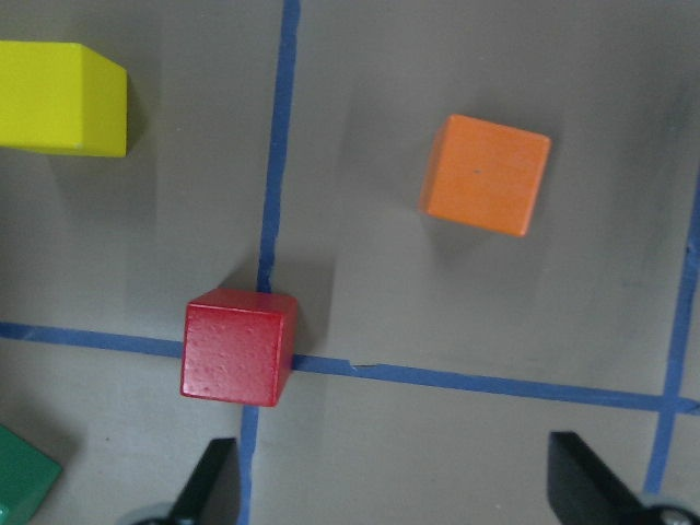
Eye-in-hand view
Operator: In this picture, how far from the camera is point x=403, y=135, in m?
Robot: 0.289 meters
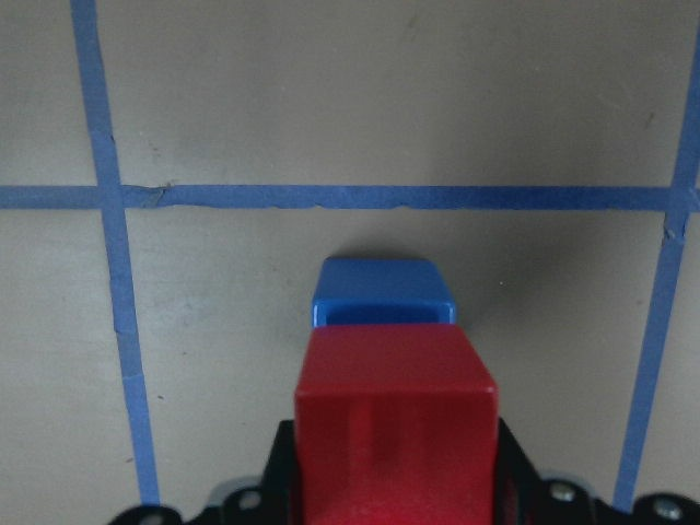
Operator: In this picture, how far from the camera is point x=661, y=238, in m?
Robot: 0.216 meters
